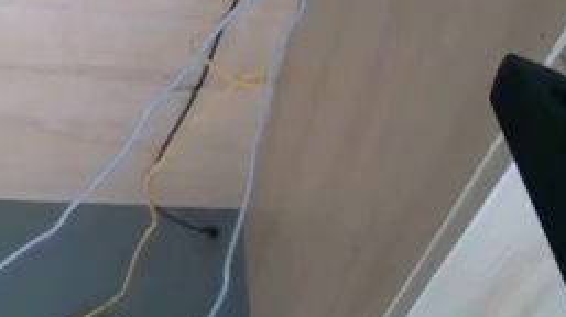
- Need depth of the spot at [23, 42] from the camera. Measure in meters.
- Roughly 0.980 m
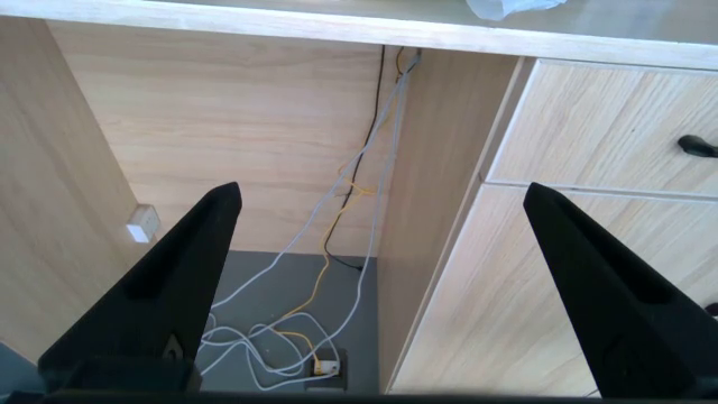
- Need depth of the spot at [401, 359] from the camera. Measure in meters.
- Roughly 0.750 m
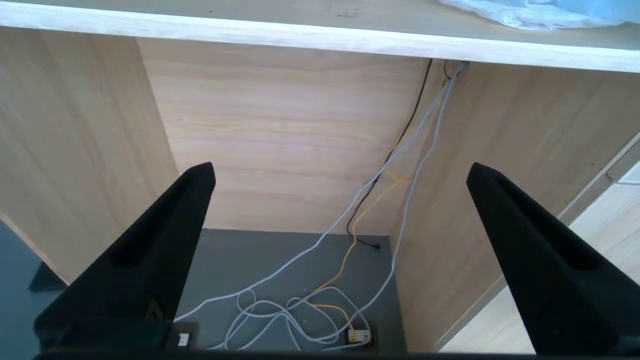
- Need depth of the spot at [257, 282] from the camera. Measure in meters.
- Roughly 1.158 m
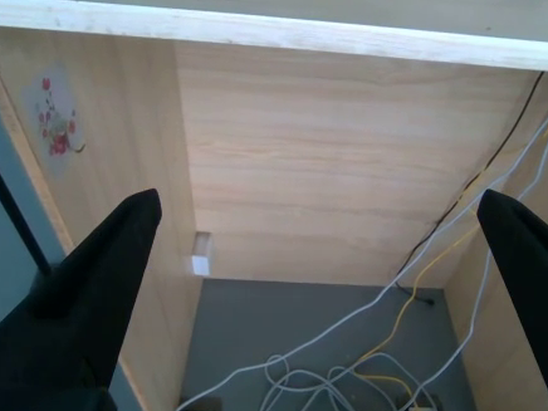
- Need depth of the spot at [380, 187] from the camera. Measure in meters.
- Roughly 0.996 m
